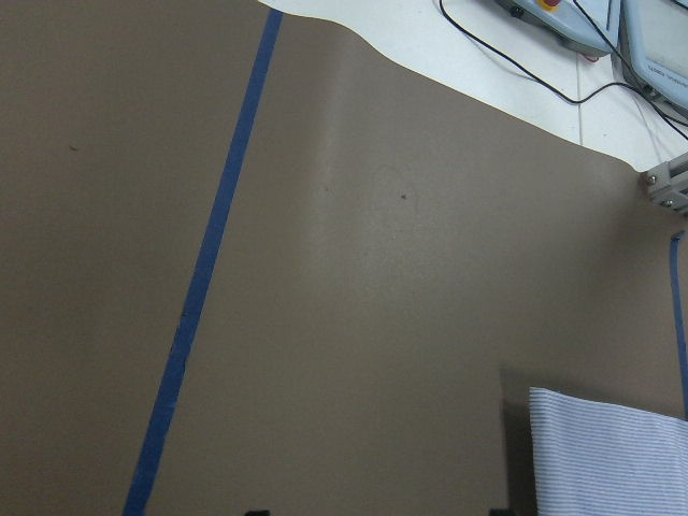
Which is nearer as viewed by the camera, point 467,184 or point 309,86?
point 309,86

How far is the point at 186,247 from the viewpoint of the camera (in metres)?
0.29

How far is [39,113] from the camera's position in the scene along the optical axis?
28.0 cm

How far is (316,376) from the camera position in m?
0.29

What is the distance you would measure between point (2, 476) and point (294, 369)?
0.15 meters

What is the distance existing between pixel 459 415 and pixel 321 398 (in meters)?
0.10

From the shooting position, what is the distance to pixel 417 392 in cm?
31.7

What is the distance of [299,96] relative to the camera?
0.35m

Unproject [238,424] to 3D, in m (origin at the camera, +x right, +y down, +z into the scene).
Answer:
(-0.057, 0.088, 0.270)

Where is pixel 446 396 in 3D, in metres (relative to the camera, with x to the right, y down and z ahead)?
(0.066, 0.088, 0.325)

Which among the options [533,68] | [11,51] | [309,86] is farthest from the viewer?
[533,68]

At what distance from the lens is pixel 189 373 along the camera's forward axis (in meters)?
0.27

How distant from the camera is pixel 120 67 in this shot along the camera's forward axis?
0.31 metres

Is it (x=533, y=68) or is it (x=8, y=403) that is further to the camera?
(x=533, y=68)

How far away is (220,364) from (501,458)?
0.631 feet

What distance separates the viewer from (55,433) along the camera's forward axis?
0.777ft

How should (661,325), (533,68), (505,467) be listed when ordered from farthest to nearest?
(533,68) > (661,325) > (505,467)

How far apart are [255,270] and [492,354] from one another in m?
0.17

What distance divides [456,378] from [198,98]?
0.25m

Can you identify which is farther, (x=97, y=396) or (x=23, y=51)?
(x=23, y=51)

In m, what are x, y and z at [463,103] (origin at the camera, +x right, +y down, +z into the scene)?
(0.099, -0.130, 0.415)

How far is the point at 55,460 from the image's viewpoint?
0.23 meters

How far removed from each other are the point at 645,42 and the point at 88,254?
790 millimetres
